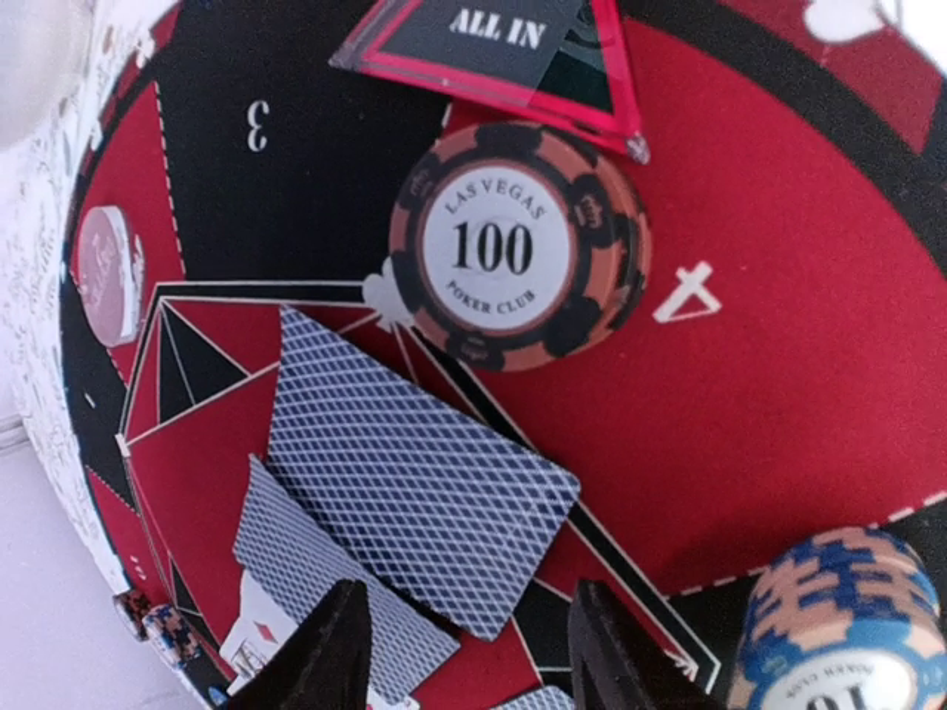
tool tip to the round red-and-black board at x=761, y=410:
6.7 centimetres.
